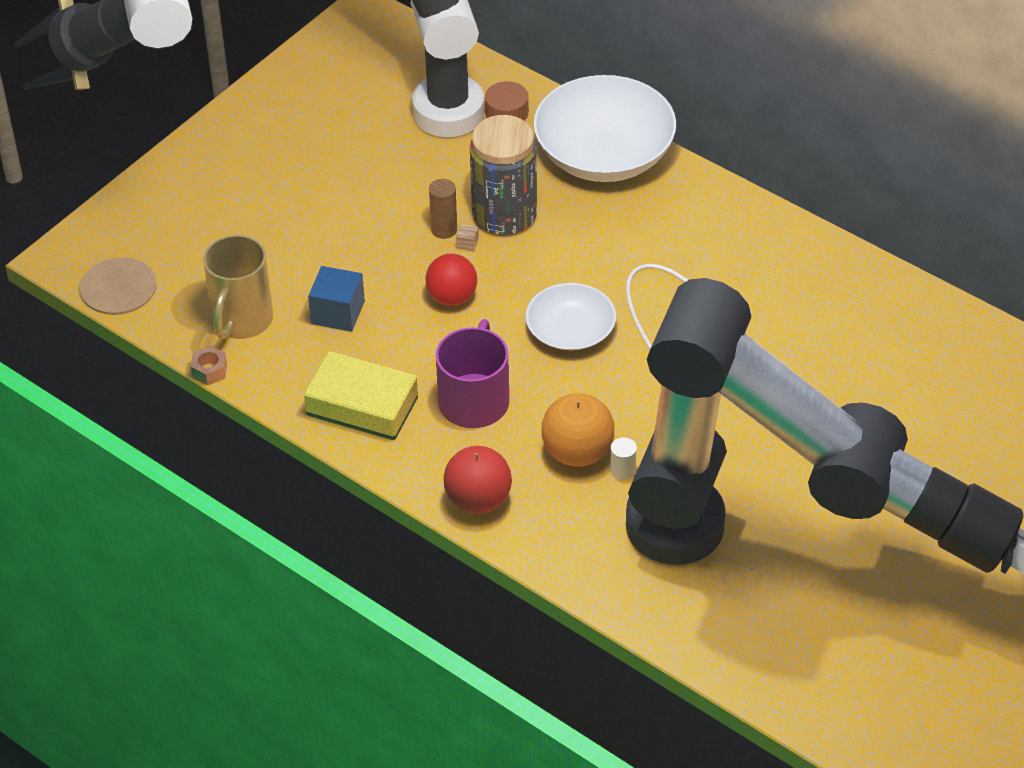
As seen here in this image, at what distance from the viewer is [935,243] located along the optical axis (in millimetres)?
3307

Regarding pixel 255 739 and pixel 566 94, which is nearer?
pixel 255 739

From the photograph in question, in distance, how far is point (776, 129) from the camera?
11.049ft

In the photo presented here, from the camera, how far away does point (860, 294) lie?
308.9 centimetres

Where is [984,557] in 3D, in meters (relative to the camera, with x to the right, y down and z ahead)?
(0.487, 0.179, 2.664)

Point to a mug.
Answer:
[238,287]

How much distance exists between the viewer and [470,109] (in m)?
3.262

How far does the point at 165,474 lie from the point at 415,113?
754 mm

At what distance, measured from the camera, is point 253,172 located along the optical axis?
10.639ft

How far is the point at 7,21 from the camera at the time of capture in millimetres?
4512

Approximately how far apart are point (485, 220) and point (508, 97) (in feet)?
0.709

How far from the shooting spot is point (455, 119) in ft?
10.677

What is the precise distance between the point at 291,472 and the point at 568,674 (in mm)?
547

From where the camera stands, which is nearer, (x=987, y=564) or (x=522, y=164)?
(x=987, y=564)

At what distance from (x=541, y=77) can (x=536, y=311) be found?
42.7cm

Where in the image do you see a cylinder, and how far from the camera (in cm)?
(443, 208), 312.2 cm

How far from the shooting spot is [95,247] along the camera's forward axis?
3160 millimetres

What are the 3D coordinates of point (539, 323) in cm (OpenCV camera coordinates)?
(3.3, -7.2, 305.4)
